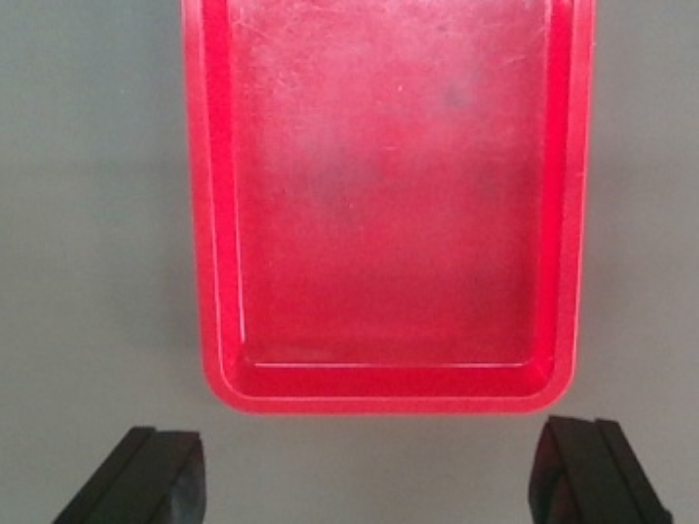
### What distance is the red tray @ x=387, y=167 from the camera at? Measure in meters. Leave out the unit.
0.529

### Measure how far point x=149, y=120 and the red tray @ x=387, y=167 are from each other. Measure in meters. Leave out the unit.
0.169

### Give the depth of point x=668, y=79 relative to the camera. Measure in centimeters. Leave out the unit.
49.6

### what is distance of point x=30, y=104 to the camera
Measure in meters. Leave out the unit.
0.540

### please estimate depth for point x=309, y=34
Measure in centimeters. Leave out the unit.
50.6

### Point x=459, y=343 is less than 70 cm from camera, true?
Yep.

